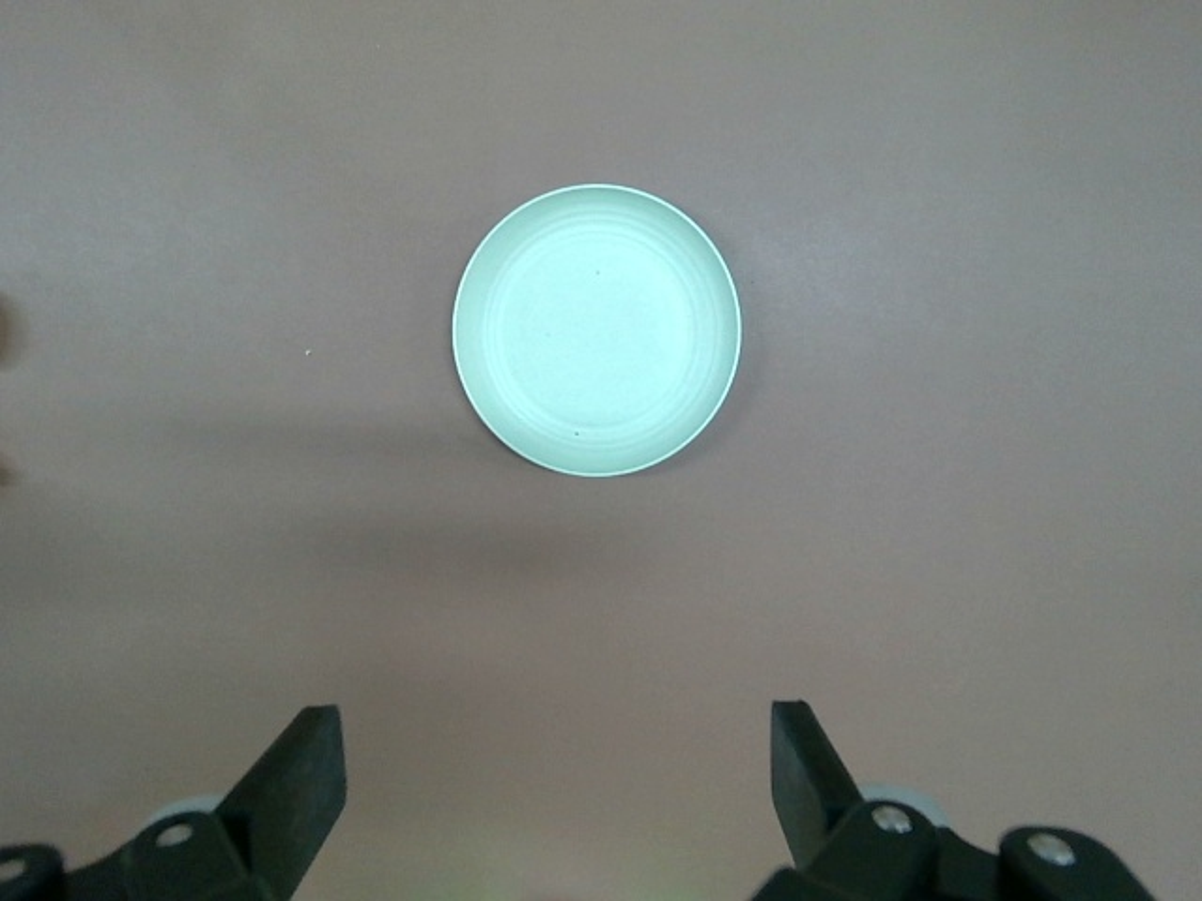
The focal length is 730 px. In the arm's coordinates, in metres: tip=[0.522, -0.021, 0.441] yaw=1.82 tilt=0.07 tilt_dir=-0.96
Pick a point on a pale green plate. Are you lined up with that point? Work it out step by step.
Pale green plate: pixel (598, 331)
Going straight down, the gripper lands at: (621, 454)
Error right in the picture ≈ -0.019 m
Error up in the picture ≈ 0.098 m
Picture right, in the arm's axes = (cos(yaw), sin(yaw)) = (cos(1.82), sin(1.82)) = (-0.247, 0.969)
Picture up, in the arm's axes = (-sin(yaw), cos(yaw)) = (-0.969, -0.247)
Move = error right × picture right + error up × picture up = -0.019 × (-0.247, 0.969) + 0.098 × (-0.969, -0.247) = (-0.090, -0.043) m
Target = tip + move = (0.522, -0.021) + (-0.090, -0.043) = (0.432, -0.064) m
Length of the move = √((-0.090)² + (-0.043)²) = 0.100 m
Lined up (within 0.02 m)? 0.100 ≥ 0.02, so no
